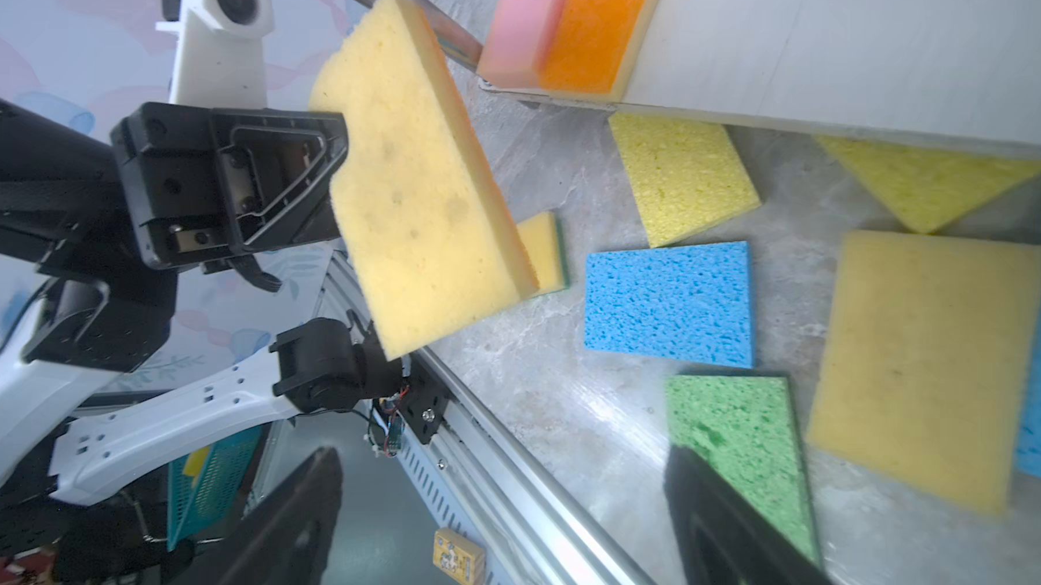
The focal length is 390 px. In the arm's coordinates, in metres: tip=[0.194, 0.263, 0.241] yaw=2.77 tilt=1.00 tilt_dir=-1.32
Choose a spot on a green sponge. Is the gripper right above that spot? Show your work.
Green sponge: at (731, 419)
Spot straight below the gripper: (734, 411)
Gap right in the picture ≈ -0.003 m
Gap up in the picture ≈ -0.004 m
Picture right, in the arm's axes = (cos(yaw), sin(yaw)) = (cos(2.77), sin(2.77)) = (-0.932, 0.363)
Picture up, in the arm's axes = (-sin(yaw), cos(yaw)) = (-0.363, -0.932)
Move = gap right × picture right + gap up × picture up = -0.003 × (-0.932, 0.363) + (-0.004) × (-0.363, -0.932) = (0.004, 0.003) m
Target = tip + move = (0.194, 0.263) + (0.004, 0.003) = (0.198, 0.266) m
Distance to move = √(0.004² + 0.003²) = 0.005 m
Lined up (within 0.02 m)? 0.005 < 0.02, so yes
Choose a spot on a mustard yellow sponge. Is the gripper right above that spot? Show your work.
Mustard yellow sponge: at (688, 178)
Spot straight below the gripper: (734, 411)
Gap right in the picture ≈ -0.008 m
Gap up in the picture ≈ 0.153 m
Picture right, in the arm's axes = (cos(yaw), sin(yaw)) = (cos(2.77), sin(2.77)) = (-0.932, 0.363)
Picture up, in the arm's axes = (-sin(yaw), cos(yaw)) = (-0.363, -0.932)
Move = gap right × picture right + gap up × picture up = -0.008 × (-0.932, 0.363) + 0.153 × (-0.363, -0.932) = (-0.048, -0.145) m
Target = tip + move = (0.194, 0.263) + (-0.048, -0.145) = (0.146, 0.118) m
Distance to move = √((-0.048)² + (-0.145)²) = 0.153 m
Lined up (within 0.02 m)? 0.153 ≥ 0.02, so no
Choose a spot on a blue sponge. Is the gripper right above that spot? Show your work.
Blue sponge: at (669, 300)
Spot straight below the gripper: (734, 411)
Gap right in the picture ≈ -0.034 m
Gap up in the picture ≈ 0.070 m
Picture right, in the arm's axes = (cos(yaw), sin(yaw)) = (cos(2.77), sin(2.77)) = (-0.932, 0.363)
Picture up, in the arm's axes = (-sin(yaw), cos(yaw)) = (-0.363, -0.932)
Move = gap right × picture right + gap up × picture up = -0.034 × (-0.932, 0.363) + 0.070 × (-0.363, -0.932) = (0.006, -0.078) m
Target = tip + move = (0.194, 0.263) + (0.006, -0.078) = (0.200, 0.185) m
Distance to move = √(0.006² + (-0.078)²) = 0.078 m
Lined up (within 0.02 m)? 0.078 ≥ 0.02, so no
